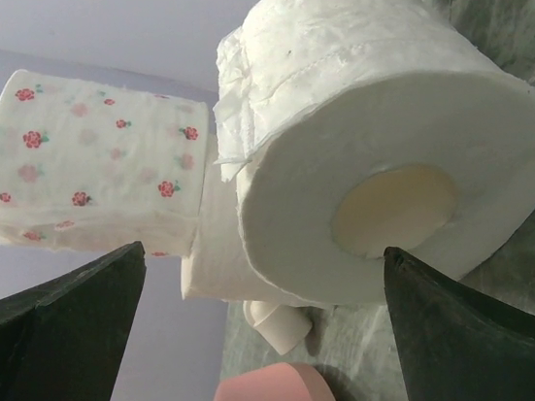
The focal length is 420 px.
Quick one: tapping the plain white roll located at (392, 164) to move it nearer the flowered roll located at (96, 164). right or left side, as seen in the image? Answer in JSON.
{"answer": "right"}
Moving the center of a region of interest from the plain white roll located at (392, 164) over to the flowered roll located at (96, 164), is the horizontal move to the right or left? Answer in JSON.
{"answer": "left"}
